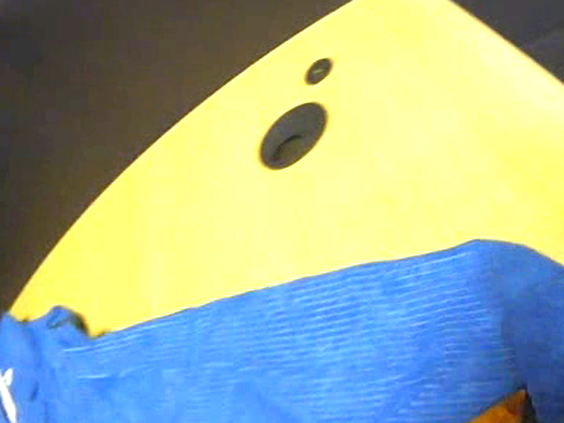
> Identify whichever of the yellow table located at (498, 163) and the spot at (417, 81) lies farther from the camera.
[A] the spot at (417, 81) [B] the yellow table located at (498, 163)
A
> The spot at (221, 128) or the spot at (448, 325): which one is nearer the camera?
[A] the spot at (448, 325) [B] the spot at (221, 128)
A
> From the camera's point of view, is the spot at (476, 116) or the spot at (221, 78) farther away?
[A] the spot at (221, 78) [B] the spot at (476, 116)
A
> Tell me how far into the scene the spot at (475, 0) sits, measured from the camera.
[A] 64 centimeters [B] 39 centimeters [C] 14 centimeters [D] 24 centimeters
B
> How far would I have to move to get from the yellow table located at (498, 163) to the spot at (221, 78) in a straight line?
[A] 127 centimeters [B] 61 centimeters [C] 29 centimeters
C
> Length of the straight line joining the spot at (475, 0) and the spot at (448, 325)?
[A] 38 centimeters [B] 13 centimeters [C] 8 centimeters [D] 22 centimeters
A
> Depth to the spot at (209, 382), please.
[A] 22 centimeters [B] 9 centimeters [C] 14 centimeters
A
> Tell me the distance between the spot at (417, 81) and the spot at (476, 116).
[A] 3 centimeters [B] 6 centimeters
B
